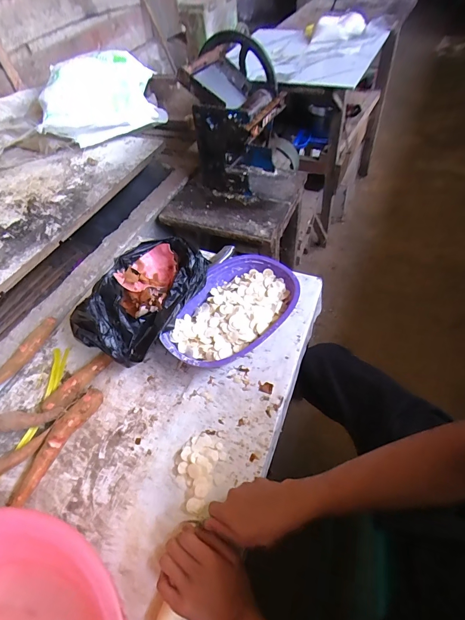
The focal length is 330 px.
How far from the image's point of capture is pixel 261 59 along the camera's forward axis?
0.839 metres

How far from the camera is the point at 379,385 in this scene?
2.038ft

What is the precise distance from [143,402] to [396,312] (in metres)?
1.258

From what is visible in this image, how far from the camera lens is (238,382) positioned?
634 millimetres

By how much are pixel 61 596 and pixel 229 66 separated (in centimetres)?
115.3

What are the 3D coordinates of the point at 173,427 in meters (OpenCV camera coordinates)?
(-0.105, 0.211, 0.589)

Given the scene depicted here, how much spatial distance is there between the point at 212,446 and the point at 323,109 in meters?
1.178

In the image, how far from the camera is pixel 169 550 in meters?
0.434

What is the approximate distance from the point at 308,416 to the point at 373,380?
0.550 metres

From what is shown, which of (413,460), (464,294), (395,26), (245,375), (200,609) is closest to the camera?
(413,460)

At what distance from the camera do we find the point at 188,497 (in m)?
0.518

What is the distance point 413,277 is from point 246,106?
117.7 centimetres

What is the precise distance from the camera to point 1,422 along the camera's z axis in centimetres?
60.8

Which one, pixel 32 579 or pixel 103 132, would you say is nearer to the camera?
pixel 32 579

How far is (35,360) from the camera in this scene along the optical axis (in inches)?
28.25

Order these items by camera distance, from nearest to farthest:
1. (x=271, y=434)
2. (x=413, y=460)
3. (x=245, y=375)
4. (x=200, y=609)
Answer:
1. (x=413, y=460)
2. (x=200, y=609)
3. (x=271, y=434)
4. (x=245, y=375)

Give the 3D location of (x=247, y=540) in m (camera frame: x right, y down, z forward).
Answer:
(0.019, 0.293, 0.418)

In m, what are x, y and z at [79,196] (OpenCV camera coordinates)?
(-0.495, -0.366, 1.066)

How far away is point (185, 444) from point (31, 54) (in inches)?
79.32

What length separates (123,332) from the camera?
63.0 centimetres

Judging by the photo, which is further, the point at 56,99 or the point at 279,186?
the point at 56,99

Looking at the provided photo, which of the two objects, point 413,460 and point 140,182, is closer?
point 413,460

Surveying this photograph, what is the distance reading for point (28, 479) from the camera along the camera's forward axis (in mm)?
537
